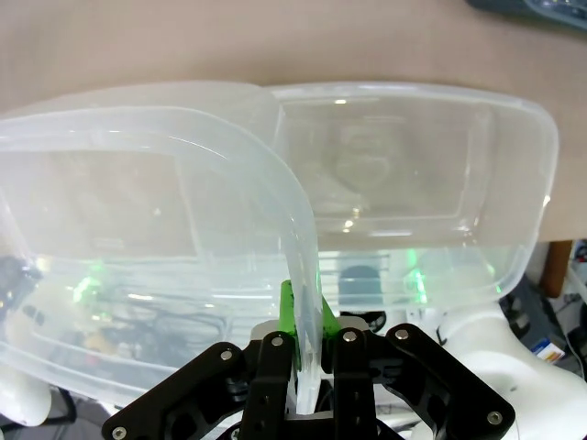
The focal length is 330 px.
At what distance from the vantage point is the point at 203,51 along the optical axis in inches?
11.64

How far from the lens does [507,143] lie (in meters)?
0.312

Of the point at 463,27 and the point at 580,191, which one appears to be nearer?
the point at 463,27

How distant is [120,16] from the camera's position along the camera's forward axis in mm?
275

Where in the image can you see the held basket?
(138,211)

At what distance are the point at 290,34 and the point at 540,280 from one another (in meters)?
1.835

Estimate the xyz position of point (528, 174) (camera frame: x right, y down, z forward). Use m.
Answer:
(0.282, -0.063, 0.327)

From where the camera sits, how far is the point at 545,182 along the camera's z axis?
23.5 centimetres

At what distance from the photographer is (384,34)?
27.4 cm

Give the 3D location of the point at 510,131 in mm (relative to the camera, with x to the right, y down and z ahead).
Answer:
(241, -106, 305)

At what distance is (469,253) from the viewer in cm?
38.9

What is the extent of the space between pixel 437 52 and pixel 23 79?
0.509m

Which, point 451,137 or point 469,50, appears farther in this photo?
point 451,137

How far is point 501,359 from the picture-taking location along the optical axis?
342mm

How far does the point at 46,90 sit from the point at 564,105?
0.638 meters

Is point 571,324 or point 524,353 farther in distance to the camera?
point 571,324

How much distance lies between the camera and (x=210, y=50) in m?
0.295

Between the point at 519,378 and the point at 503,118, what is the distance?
0.312 metres
